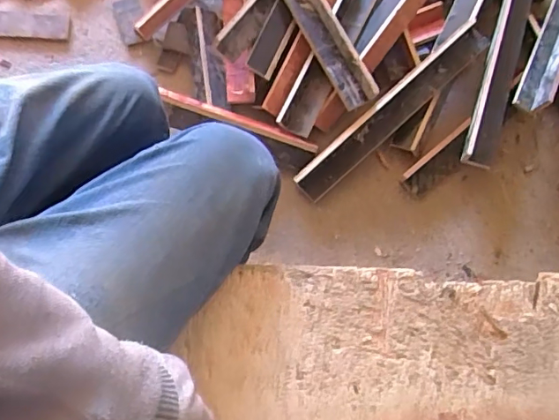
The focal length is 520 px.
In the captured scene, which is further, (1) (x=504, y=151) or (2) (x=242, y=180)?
(1) (x=504, y=151)

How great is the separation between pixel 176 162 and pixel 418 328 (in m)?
0.25

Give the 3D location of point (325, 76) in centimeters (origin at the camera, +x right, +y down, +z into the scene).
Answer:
(9.7, -28.0, 109.4)

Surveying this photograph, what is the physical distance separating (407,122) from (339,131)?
14.7cm

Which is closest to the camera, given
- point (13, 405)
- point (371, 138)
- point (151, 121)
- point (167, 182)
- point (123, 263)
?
point (13, 405)

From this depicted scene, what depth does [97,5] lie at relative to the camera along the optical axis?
123.1 centimetres

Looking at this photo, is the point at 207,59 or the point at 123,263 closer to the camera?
the point at 123,263

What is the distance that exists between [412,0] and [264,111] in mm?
379

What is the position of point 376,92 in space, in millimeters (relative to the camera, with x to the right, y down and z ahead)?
(199, -242, 1074)

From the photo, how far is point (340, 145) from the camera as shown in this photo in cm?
109.7

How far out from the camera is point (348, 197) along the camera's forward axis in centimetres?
114.8

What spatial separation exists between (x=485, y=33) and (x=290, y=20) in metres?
0.41

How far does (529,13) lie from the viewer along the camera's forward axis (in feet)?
3.81

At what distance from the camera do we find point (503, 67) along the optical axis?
114.1cm

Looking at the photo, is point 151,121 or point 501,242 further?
point 501,242

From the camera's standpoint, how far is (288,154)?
111.5 centimetres

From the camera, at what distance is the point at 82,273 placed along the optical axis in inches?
15.00

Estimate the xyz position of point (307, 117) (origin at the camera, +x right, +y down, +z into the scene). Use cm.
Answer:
(6.0, -19.8, 111.9)

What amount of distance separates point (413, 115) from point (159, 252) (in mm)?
843

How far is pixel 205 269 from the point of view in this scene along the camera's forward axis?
1.403ft

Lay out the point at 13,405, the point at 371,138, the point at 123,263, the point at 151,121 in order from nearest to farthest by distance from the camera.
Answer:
the point at 13,405 → the point at 123,263 → the point at 151,121 → the point at 371,138

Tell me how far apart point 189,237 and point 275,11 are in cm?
82.9

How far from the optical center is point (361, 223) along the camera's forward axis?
3.802 ft
